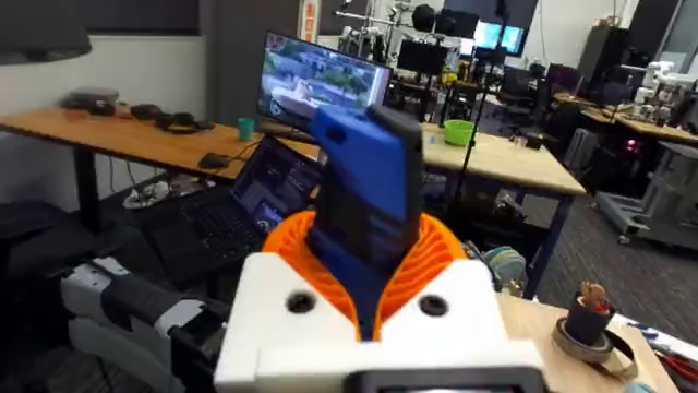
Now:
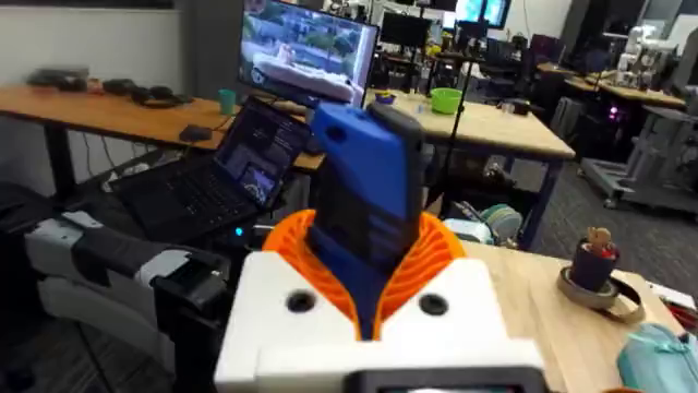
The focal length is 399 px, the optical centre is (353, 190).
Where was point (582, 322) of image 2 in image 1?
[575, 376]
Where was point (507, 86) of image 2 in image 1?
[523, 115]
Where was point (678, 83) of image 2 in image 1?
[695, 120]
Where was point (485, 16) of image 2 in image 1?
[503, 43]
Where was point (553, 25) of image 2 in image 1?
[571, 55]
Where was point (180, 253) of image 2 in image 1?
[195, 303]
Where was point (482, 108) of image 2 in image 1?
[495, 140]
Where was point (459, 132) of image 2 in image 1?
[470, 165]
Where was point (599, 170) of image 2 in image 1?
[613, 205]
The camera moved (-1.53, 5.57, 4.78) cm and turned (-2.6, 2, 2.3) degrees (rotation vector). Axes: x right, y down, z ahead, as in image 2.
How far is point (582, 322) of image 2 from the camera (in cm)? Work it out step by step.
Match in image 1: (575, 376)
Lens distortion: small
With the camera's turn undone = (575, 376) rotated by (2.6, -2, -2.3) degrees = (560, 343)
Shift in x = 560 - 582 = -22 px
Pixels from centre = 560 - 353 = 207 px
Depth = (focal length × move right - pixels from centre × move ahead) / shift = (399 × (-1.53) - 207 × 4.78) / (-22) = (-610.47 - 989.46) / (-22) = -1599.93 / (-22) = 72.7 cm
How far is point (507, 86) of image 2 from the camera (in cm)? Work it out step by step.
Match in image 1: (523, 115)
Lens distortion: small
With the camera's turn undone = (523, 115) rotated by (2.6, -2, -2.3) degrees = (505, 91)
Shift in y = 91 - 86 = 5 px, too small to triangulate
Depth ≈ 632.1 cm
